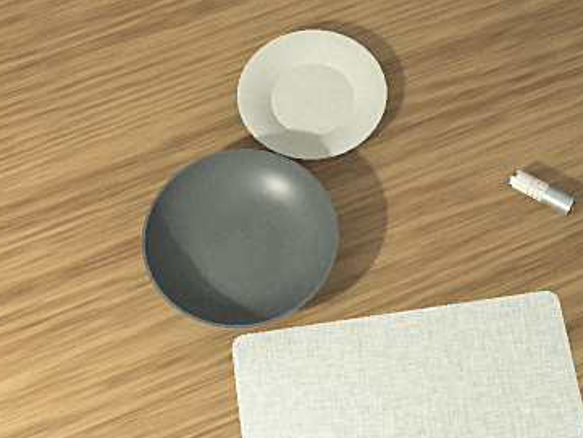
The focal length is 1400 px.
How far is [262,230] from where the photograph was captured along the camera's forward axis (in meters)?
1.351

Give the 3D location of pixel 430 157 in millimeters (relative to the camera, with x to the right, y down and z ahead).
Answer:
(137, -60, 1379)

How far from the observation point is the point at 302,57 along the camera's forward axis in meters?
1.428

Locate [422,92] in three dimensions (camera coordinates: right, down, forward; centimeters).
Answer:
(13.2, -12.7, 141.1)

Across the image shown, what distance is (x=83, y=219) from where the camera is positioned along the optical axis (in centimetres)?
137.2

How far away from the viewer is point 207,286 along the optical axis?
1329mm

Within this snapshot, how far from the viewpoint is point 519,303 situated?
130.8 cm

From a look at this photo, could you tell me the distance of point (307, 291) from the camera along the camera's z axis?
129.7cm

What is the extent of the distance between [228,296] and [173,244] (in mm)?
73

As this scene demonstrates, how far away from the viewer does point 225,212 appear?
4.467ft

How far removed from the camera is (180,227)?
134.9 centimetres

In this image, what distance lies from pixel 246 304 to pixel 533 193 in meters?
0.295
